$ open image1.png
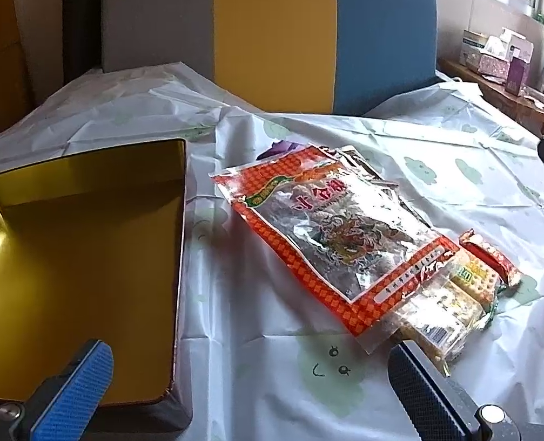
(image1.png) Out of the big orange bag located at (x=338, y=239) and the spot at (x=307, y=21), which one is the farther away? the spot at (x=307, y=21)
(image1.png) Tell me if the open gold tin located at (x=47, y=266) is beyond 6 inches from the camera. yes
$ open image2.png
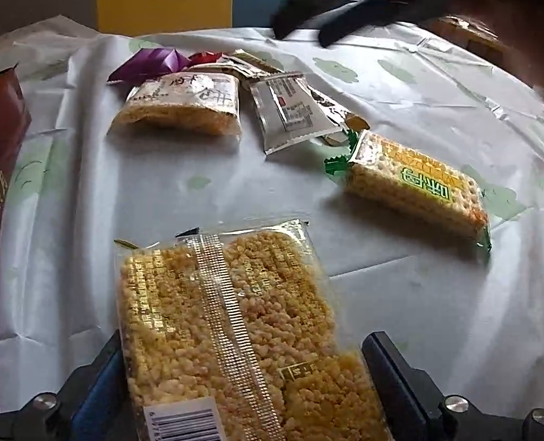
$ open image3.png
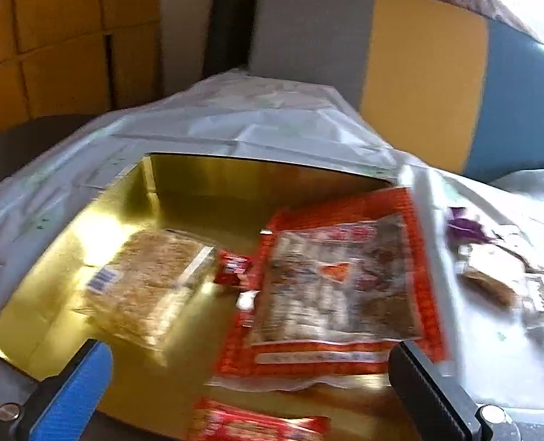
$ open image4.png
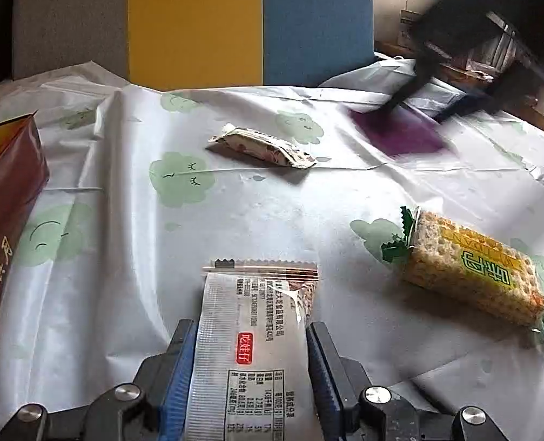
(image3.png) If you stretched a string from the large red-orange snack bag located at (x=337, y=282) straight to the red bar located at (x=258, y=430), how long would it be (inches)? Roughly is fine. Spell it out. five inches
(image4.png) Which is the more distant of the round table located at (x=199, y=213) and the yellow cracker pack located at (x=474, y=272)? the round table
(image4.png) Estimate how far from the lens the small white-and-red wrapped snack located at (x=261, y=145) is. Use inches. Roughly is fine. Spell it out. nine inches
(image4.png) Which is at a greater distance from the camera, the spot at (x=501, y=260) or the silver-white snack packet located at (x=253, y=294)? the spot at (x=501, y=260)
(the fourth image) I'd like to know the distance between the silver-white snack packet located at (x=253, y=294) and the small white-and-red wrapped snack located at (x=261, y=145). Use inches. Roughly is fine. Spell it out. six inches
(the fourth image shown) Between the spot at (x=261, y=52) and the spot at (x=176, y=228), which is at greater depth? the spot at (x=261, y=52)
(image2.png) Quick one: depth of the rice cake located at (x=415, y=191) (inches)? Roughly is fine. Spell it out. seven inches
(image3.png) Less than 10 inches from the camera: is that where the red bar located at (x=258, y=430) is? yes
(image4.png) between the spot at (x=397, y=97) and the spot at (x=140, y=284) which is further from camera the spot at (x=397, y=97)
